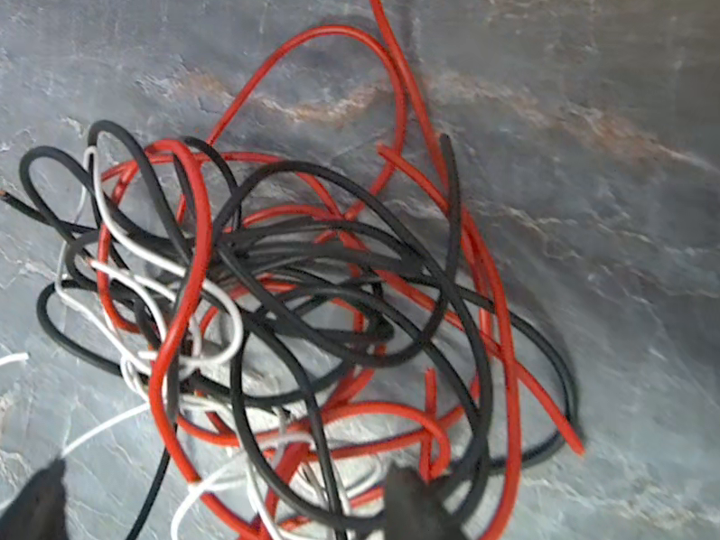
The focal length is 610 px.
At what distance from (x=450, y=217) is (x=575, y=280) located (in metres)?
0.039

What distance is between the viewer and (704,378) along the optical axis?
0.622 ft

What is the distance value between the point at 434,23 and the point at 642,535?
5.79 inches

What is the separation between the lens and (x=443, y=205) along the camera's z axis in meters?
0.202

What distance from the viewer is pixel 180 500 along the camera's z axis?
23.4cm

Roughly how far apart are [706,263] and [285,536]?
132mm

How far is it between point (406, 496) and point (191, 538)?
6.61 inches

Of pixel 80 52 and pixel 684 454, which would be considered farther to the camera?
pixel 80 52

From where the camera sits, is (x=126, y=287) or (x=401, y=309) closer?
(x=126, y=287)

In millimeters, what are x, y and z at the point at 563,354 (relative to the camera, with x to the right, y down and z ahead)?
(55, 20, 198)

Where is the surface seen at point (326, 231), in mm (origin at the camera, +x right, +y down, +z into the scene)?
(-12, -13, 210)

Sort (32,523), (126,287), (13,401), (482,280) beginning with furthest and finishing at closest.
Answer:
1. (13,401)
2. (482,280)
3. (126,287)
4. (32,523)

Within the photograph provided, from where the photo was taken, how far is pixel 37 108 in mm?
248

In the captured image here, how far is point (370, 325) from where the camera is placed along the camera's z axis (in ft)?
0.642

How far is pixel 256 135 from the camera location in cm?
22.0

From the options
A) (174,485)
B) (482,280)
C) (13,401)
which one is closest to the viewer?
(482,280)

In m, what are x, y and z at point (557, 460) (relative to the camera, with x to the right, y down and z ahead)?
(0.052, 0.048, 0.200)

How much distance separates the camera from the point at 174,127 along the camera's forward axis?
228 mm

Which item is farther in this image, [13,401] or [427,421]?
[13,401]

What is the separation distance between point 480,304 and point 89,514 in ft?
0.568

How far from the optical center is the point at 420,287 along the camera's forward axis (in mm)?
200

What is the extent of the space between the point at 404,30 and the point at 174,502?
0.181 meters

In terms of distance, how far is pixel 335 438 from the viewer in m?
0.212
